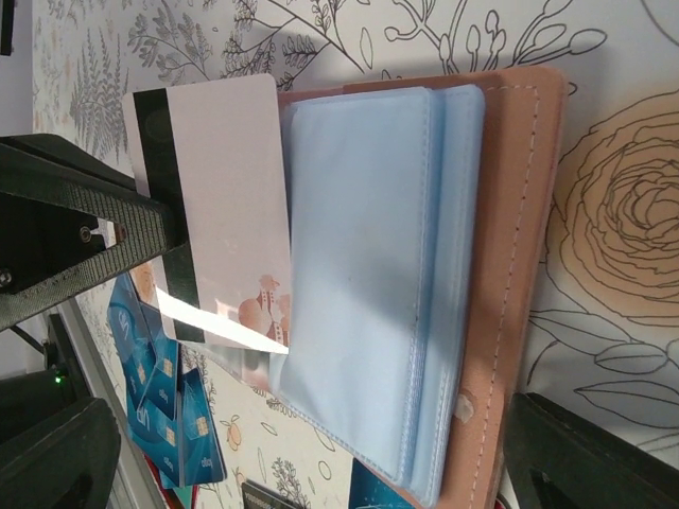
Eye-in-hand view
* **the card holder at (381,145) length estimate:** 92 mm.
